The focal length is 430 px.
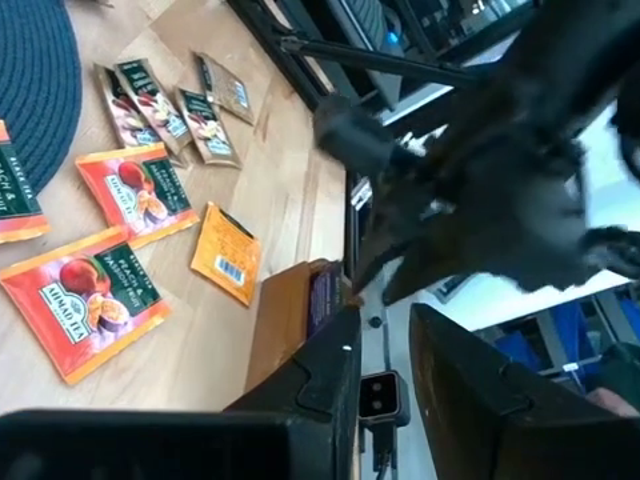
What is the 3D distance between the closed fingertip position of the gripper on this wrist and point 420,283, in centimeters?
16.9

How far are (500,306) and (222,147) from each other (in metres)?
3.171

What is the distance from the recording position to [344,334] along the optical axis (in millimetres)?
83

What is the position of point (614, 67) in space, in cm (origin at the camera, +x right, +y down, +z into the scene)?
(13.1, -7.7, 18.7)

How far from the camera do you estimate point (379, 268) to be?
10.49 inches

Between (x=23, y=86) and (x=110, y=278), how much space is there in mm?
127

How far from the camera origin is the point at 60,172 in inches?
10.34

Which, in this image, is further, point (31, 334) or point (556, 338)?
point (556, 338)

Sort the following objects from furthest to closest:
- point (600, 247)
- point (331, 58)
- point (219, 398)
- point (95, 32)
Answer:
point (331, 58), point (95, 32), point (219, 398), point (600, 247)

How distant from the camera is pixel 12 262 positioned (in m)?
0.220

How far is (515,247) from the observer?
0.665ft

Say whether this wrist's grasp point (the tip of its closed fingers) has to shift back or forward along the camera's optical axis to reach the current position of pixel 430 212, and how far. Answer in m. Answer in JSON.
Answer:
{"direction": "forward", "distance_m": 0.135}

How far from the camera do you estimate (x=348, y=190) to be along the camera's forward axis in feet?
2.210

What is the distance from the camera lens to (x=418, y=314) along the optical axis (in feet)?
0.315

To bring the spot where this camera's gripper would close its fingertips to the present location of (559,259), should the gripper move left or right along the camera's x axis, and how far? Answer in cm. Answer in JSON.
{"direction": "right", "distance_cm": 9.5}

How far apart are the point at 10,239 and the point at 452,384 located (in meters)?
0.230

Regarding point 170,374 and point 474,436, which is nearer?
point 474,436

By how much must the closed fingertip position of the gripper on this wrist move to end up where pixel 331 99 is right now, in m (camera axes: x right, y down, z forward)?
(-0.008, -0.092, 0.113)

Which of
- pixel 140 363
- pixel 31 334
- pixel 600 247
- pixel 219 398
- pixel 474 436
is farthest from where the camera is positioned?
pixel 219 398

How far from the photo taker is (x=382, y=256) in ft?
0.848

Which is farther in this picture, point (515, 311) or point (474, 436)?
point (515, 311)

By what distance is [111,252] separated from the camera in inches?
10.48

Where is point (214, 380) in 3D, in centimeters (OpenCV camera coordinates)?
(-7.2, 9.7, 29.7)

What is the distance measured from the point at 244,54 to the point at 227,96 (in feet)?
0.399

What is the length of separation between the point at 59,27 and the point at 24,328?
216 mm

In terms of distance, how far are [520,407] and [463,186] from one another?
0.179m

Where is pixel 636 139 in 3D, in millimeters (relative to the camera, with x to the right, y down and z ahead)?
(130, -41, 172)
